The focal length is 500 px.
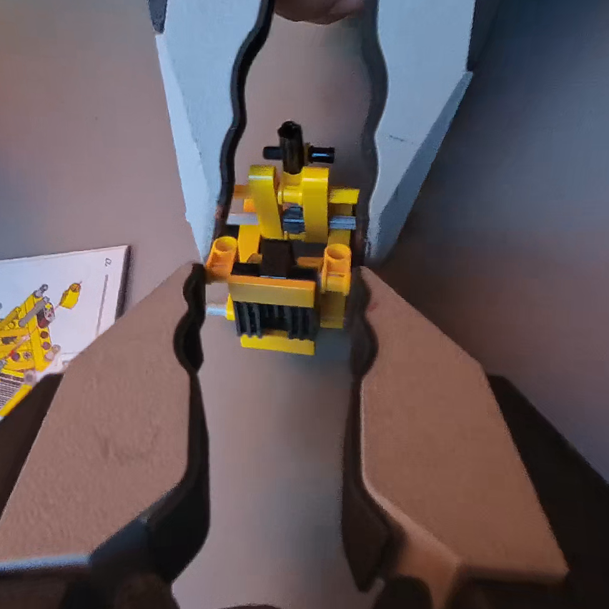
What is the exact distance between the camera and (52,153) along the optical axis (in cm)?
23.1

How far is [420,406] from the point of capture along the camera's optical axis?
0.087 meters

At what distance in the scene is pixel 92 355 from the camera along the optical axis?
0.311 feet

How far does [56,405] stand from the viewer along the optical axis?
8.3 centimetres

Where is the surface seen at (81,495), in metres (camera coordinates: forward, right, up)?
(0.069, -0.032, -0.027)

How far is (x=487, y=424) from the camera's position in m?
0.084

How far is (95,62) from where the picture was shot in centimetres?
25.5

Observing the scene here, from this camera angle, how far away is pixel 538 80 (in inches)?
8.21

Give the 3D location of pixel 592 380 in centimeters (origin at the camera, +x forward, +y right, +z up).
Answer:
(15.7, 8.6, -2.3)

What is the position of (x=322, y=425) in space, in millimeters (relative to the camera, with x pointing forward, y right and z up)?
(162, 5, -39)

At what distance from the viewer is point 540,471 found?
0.249 feet

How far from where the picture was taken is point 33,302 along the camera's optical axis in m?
0.196
